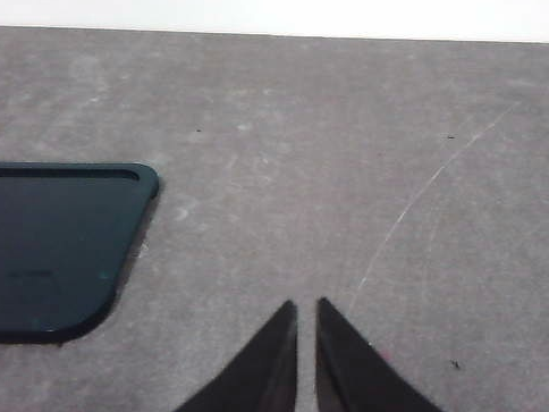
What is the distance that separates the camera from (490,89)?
0.542 m

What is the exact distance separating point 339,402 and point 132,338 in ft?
0.646

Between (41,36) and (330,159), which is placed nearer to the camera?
(330,159)

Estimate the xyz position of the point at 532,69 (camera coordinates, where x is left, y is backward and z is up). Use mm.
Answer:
(-306, -591, 162)

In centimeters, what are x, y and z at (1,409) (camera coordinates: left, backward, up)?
(11.9, -23.3, -8.9)

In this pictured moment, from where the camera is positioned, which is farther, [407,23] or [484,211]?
[407,23]

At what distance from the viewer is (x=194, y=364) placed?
25.1 cm

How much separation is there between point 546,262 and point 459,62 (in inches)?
14.41

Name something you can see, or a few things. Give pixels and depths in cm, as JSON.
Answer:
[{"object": "flat black rounded-corner plate", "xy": [23, 246], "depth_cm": 31.8}]

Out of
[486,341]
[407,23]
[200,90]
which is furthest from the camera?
[407,23]

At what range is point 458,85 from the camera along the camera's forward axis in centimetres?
54.7

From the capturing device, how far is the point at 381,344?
0.852ft

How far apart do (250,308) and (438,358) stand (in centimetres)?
10.1

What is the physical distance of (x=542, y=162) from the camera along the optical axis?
0.411 metres

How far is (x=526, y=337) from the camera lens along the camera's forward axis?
0.262 meters

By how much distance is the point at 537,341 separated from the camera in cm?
26.1

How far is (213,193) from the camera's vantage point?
37.3 centimetres

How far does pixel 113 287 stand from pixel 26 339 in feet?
0.155
